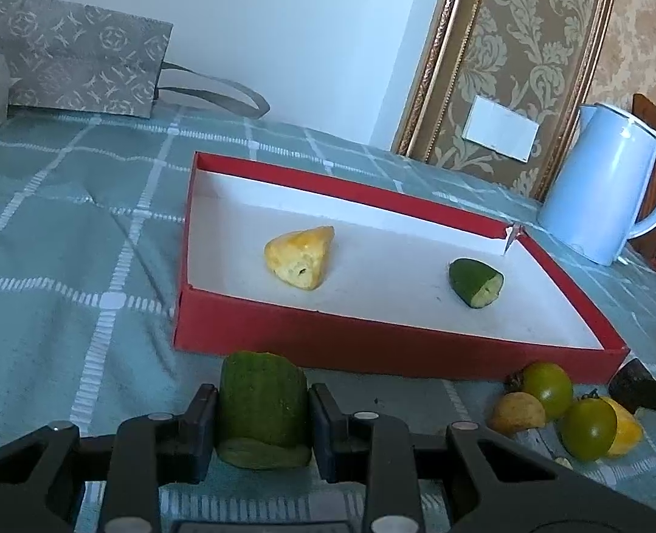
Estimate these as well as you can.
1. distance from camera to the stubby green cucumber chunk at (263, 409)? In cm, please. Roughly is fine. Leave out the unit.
13
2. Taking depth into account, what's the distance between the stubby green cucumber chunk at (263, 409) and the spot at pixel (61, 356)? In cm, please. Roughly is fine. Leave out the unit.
10
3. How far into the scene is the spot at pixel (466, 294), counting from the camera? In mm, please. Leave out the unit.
317
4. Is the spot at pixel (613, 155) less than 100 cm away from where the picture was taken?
yes
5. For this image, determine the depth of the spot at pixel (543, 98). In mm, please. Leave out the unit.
815
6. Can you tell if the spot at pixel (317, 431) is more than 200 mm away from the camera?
no
